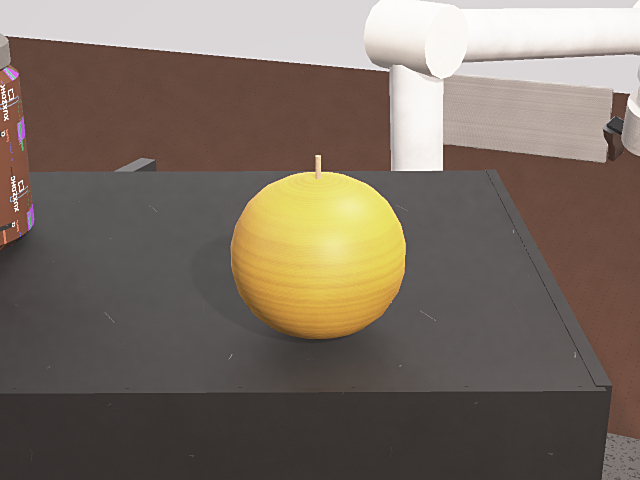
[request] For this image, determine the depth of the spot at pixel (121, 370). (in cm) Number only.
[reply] 44.8
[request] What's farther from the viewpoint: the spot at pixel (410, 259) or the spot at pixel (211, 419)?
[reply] spot at pixel (410, 259)
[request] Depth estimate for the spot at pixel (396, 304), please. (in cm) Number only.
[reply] 51.0
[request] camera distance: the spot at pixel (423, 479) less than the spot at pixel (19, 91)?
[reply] Yes
